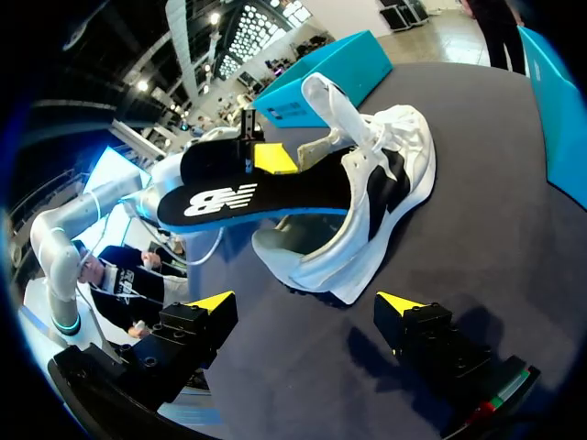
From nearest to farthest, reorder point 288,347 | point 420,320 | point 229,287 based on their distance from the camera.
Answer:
point 420,320
point 288,347
point 229,287

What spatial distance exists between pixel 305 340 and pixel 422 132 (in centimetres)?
29.9

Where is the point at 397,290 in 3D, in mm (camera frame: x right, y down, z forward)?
(96, 68, 179)

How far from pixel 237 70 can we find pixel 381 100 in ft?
24.659

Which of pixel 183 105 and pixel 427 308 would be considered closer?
pixel 427 308

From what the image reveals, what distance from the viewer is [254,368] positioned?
23.9 centimetres

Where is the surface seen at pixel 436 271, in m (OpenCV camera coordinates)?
(0.131, 0.047, 0.160)

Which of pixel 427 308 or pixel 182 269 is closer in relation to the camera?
pixel 427 308

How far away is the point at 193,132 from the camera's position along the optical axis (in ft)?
8.684

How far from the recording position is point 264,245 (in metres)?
0.158

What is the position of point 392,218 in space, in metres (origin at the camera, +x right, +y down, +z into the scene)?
(0.093, -0.007, 0.195)

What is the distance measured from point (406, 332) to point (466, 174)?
21.4 cm

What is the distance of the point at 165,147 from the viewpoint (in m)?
5.125

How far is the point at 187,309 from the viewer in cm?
7.1

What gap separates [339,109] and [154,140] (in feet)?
25.453

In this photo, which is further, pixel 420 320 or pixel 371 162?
pixel 371 162

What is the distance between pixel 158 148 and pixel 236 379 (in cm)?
747.7

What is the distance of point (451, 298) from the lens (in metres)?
0.137

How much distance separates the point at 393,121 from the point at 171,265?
3452 mm

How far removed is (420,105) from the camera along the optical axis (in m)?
0.261

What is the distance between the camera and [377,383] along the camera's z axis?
0.138 metres

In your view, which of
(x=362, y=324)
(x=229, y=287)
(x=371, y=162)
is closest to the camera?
(x=371, y=162)

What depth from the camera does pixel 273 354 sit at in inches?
9.19
